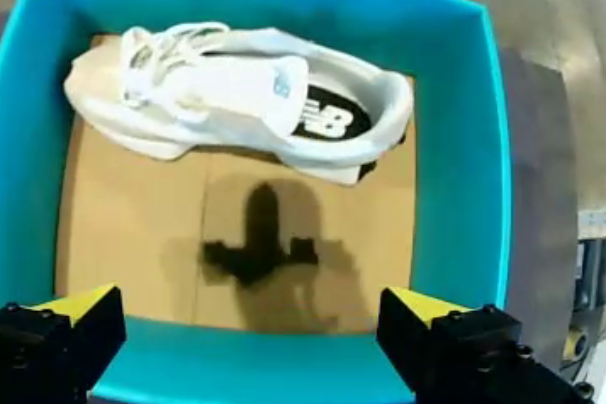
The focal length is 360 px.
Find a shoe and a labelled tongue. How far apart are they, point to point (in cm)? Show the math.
Shoe: pixel (167, 92), depth ≈ 24.4 cm
Labelled tongue: pixel (257, 87), depth ≈ 25.0 cm
Offset in the image plane ≈ 6.4 cm
Depth offset = 25.0 - 24.4 = 0.6 cm
Total distance = √(offset in the image plane² + depth offset²) = √(6.4² + 0.6²) = 6.4 cm
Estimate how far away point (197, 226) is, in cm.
31.8
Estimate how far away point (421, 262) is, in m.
0.31
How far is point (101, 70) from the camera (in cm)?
26.4
